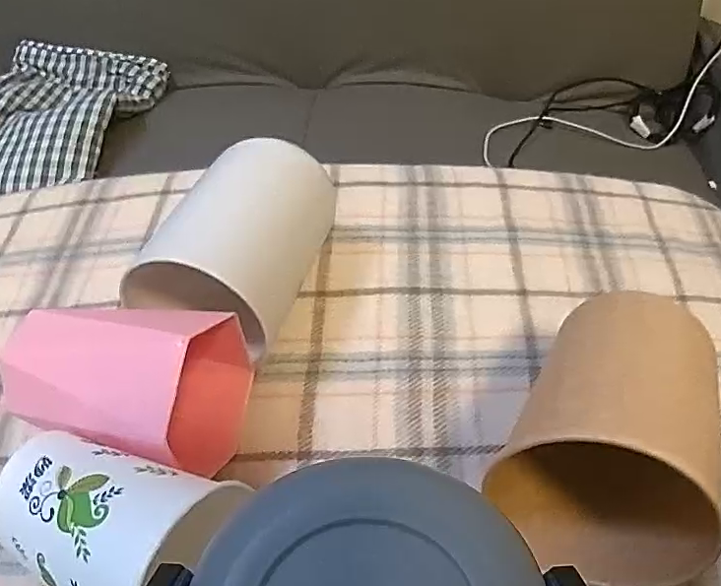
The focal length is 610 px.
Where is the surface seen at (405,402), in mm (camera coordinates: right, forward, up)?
(20, 267, -49)

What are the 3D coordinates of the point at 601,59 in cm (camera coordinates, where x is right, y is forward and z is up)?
(36.5, 84.7, 38.0)

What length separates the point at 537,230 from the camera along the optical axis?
356mm

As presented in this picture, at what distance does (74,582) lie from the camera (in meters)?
0.15

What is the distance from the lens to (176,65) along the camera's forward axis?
2.896 ft

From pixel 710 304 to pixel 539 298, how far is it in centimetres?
11.4

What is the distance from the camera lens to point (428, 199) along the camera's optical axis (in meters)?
0.37

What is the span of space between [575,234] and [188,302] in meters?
0.23

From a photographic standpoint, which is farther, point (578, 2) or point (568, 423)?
point (578, 2)

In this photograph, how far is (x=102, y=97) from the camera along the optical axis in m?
0.76

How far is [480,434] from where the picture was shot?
257mm

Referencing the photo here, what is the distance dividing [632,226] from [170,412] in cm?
30.9

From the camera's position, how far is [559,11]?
812mm

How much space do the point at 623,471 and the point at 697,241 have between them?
20.5cm

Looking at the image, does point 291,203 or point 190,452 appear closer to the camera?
point 190,452

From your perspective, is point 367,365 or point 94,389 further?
point 367,365

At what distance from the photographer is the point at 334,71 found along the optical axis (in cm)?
89.3
